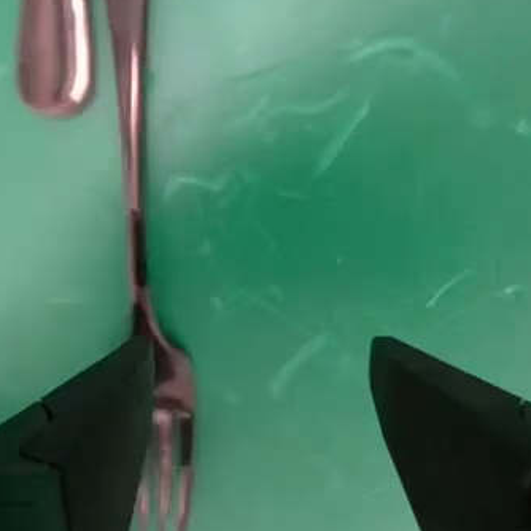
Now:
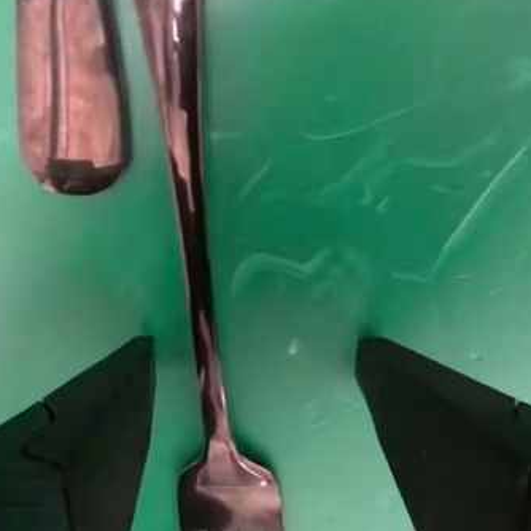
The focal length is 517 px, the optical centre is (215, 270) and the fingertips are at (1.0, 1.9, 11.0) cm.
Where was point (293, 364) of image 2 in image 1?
[206, 266]
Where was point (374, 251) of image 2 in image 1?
[263, 176]
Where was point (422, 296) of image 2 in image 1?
[297, 209]
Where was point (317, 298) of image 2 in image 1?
[223, 205]
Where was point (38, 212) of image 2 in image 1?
[24, 132]
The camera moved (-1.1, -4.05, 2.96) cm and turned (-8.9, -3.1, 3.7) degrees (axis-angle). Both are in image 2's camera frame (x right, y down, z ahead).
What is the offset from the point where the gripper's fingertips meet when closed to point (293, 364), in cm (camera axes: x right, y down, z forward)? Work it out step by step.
In image 1: (206, 266)
Lens distortion: small
Corrected for the turn = (206, 266) rotated by (8.9, 3.1, -3.7) degrees = (231, 185)
Disparity in y = 185 - 364 = -179 px
Pixels from centre = 185 - 270 = -85 px
Depth = (focal length × move down - pixels from centre × move ahead) / disparity = (517 × (-4.05) - (-85) × 2.96) / (-179) = (-2093.85 - (-251.6)) / (-179) = -1842.25 / (-179) = 10.3 cm
Right of the camera = (x - centre x) × depth / focal length = (293 - 215) × 10.3 / 517 = 1.6 cm
Down from the camera = (y - centre y) × depth / focal length = (364 - 270) × 10.3 / 517 = 1.9 cm
From the fingertips = (right, down, depth) - fingertips = (1.6, 1.9, 10.3) - (1.0, 1.9, 11.0) = (0.6, 0.0, -0.7) cm
Between the fingers? yes
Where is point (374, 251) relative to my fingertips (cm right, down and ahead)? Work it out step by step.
In image 1: (263, 176)
Lens distortion: small
Corrected for the turn = (263, 176) rotated by (8.9, 3.1, -3.7) degrees = (285, 85)
Disparity in y = 85 - 251 = -166 px
Pixels from centre = 85 - 270 = -185 px
Depth = (focal length × move down - pixels from centre × move ahead) / disparity = (517 × (-4.05) - (-185) × 2.96) / (-166) = (-2093.85 - (-547.6)) / (-166) = -1546.25 / (-166) = 9.3 cm
Right of the camera = (x - centre x) × depth / focal length = (374 - 215) × 9.3 / 517 = 2.9 cm
Down from the camera = (y - centre y) × depth / focal length = (251 - 270) × 9.3 / 517 = -0.3 cm
From the fingertips = (right, down, depth) - fingertips = (2.9, -0.3, 9.3) - (1.0, 1.9, 11.0) = (1.9, -2.2, -1.7) cm
Between the fingers? no
